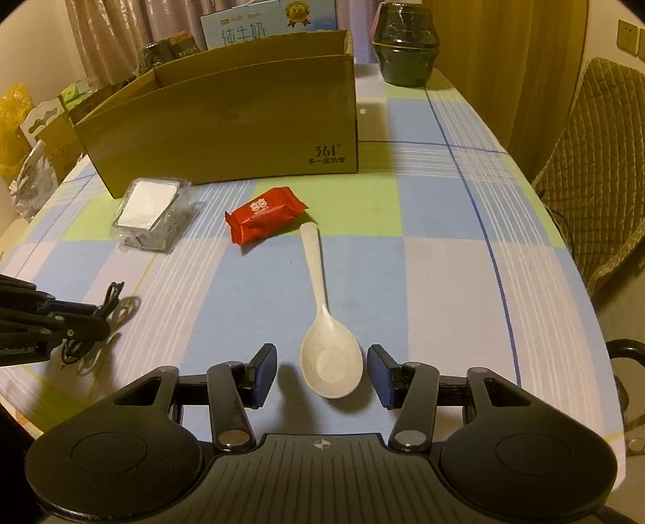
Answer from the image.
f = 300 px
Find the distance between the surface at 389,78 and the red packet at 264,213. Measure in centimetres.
They're about 44.8cm apart.
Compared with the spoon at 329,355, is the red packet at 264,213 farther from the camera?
Yep.
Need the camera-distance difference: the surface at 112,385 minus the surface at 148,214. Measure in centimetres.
Depth difference is -7.4cm.
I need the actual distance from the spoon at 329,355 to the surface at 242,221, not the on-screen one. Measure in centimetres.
I get 14.4cm.
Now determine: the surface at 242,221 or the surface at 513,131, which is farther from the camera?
It's the surface at 513,131.
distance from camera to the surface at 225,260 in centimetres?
It's about 24.1cm away.
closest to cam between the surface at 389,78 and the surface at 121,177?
The surface at 121,177, by the look of it.
